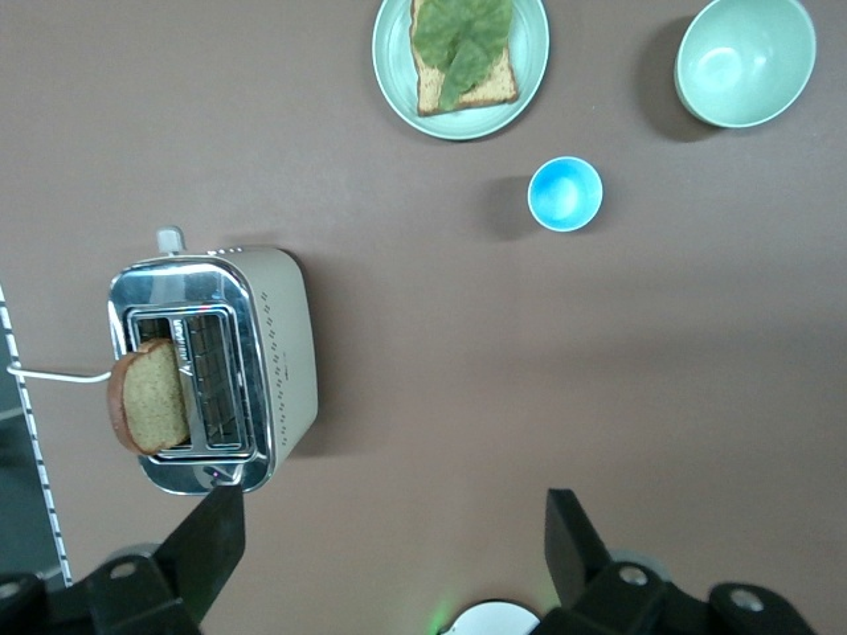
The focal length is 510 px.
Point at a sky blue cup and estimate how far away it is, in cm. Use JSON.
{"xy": [565, 188], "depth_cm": 59.4}
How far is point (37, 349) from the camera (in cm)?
71.2
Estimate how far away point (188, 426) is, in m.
0.526
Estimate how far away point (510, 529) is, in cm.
70.8
